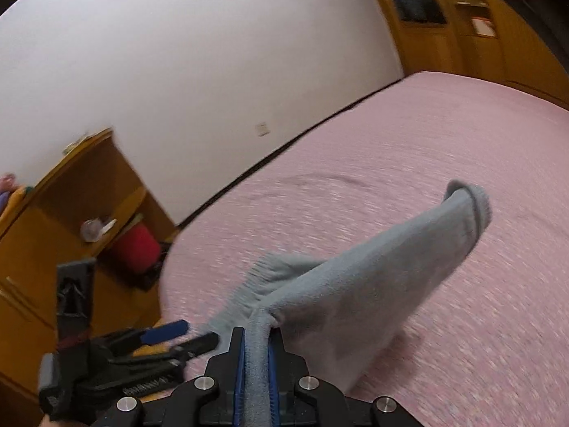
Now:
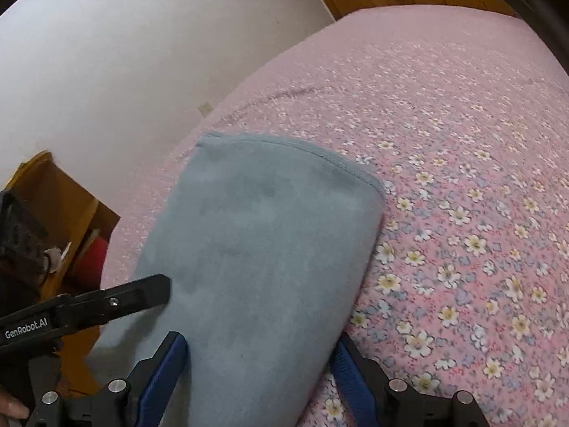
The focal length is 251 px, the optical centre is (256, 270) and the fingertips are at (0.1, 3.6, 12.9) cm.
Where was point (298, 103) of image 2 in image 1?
[347, 194]
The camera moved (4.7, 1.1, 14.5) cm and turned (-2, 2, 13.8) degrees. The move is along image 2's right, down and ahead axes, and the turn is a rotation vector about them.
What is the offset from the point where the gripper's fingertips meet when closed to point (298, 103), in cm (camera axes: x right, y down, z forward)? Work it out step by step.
In image 1: (347, 194)
Lens distortion: too large to triangulate
Depth by eye ≈ 20.6 cm
Right of the camera ≈ 4.2 cm
Down from the camera ≈ -16.4 cm
Offset = (right, down, depth) − fingertips = (4.2, -16.4, 20.6) − (0.1, 3.6, 12.9) = (4.1, -20.0, 7.7) cm
Would closing now pinch that exact spot? no
